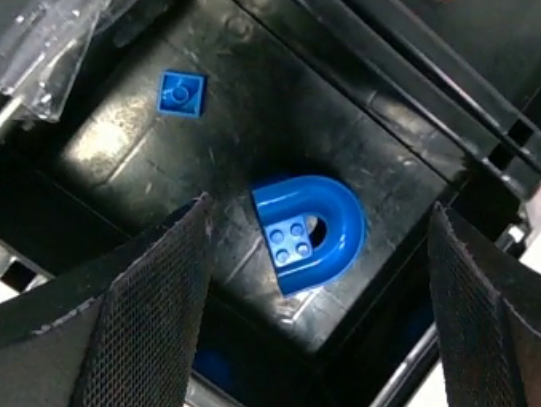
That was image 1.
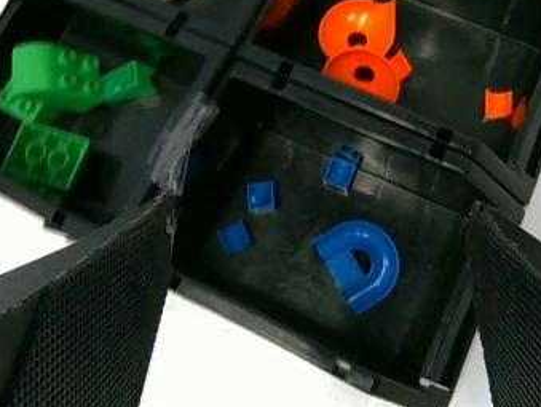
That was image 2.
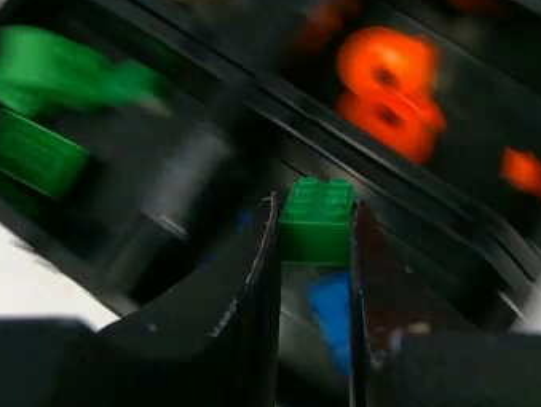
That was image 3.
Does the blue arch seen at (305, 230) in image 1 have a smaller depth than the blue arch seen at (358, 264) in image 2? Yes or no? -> Yes.
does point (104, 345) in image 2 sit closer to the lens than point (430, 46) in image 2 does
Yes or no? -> Yes.
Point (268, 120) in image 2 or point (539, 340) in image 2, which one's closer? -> Point (539, 340) in image 2.
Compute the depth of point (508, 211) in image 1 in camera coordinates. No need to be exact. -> Roughly 23 cm.
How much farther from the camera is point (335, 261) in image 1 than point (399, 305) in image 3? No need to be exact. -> 17 cm.
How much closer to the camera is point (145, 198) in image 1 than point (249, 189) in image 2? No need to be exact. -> 13 cm.
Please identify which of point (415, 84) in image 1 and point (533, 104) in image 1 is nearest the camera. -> Point (415, 84) in image 1.
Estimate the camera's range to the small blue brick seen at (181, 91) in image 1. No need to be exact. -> Roughly 24 cm.
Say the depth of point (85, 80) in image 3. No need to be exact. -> Roughly 36 cm.
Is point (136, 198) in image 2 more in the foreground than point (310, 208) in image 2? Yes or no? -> Yes.
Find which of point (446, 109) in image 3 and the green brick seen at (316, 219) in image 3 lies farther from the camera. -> Point (446, 109) in image 3.
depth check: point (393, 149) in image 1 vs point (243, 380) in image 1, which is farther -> Point (393, 149) in image 1.
